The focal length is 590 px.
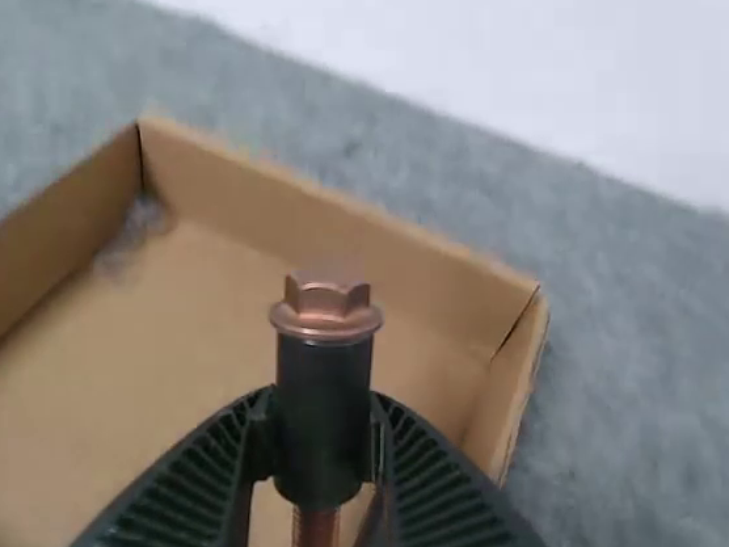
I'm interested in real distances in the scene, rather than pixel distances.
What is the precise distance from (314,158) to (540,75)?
0.115 m

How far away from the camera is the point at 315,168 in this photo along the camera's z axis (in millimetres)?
275

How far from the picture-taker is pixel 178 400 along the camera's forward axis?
0.187 m

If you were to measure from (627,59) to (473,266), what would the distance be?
0.470 ft

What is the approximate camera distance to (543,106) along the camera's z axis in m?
0.294

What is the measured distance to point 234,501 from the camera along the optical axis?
0.087 meters

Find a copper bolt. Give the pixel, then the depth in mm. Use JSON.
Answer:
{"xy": [327, 307], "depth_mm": 102}

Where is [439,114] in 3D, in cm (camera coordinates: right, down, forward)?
(4.0, -8.5, 31.8)

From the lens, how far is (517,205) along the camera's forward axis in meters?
0.277

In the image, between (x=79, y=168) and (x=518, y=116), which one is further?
(x=518, y=116)

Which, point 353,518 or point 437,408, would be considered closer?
point 353,518

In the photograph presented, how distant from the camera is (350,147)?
28.9 centimetres

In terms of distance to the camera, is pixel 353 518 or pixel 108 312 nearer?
pixel 353 518

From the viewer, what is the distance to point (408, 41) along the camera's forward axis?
0.300 m

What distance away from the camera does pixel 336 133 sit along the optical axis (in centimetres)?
29.6

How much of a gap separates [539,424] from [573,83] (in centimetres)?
16.6

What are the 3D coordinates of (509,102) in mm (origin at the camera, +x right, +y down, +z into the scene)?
(73, -86, 300)

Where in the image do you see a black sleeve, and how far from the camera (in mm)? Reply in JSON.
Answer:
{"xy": [320, 405], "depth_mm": 103}

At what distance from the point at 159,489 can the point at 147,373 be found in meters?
0.114
